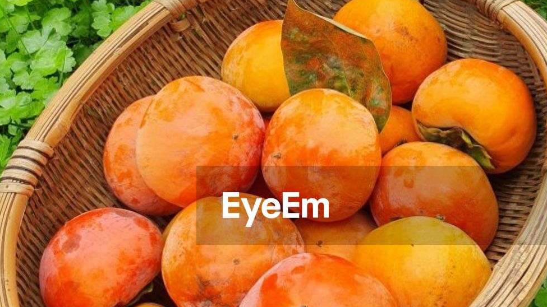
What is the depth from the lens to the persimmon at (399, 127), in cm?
54.2
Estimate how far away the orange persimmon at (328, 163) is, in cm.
47.4
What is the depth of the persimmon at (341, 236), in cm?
51.1
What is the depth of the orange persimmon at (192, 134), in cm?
49.2
